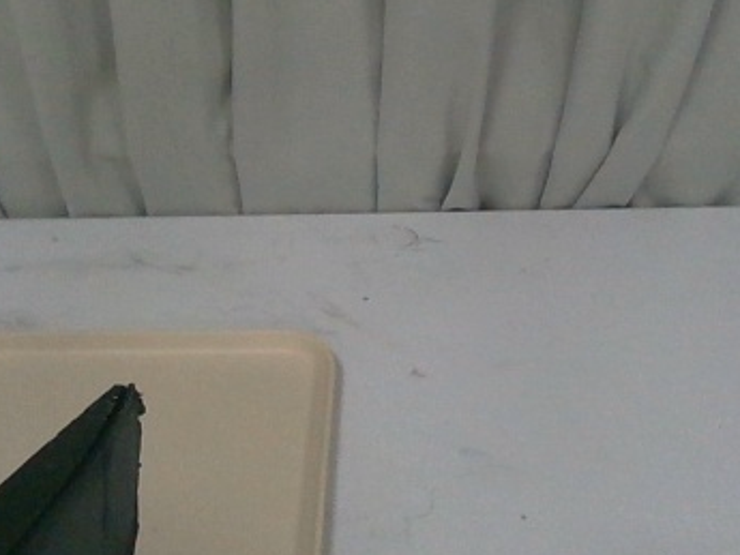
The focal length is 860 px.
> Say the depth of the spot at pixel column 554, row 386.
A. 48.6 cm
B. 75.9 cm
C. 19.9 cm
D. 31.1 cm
A
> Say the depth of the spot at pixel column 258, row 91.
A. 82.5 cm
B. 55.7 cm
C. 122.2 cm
B
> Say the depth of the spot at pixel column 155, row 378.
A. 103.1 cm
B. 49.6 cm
B
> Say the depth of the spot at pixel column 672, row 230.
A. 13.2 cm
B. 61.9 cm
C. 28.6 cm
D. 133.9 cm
B
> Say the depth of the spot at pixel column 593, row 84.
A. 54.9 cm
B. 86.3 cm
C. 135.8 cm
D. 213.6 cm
A
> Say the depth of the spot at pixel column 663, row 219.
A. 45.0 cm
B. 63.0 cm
B
